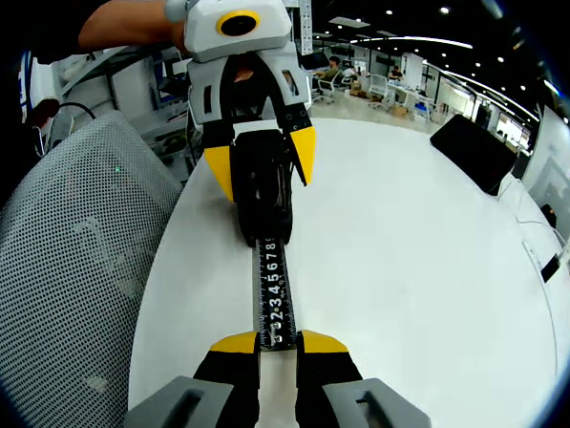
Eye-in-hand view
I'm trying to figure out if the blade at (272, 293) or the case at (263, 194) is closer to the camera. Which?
The blade is nearer.
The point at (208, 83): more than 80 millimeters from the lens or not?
Yes
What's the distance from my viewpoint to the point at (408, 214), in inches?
Somewhere near 8.3 inches.
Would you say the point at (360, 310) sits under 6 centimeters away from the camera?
No
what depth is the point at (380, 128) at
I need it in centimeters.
I'd say 44.5 centimeters.
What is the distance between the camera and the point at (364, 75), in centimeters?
350.4 centimeters from the camera.
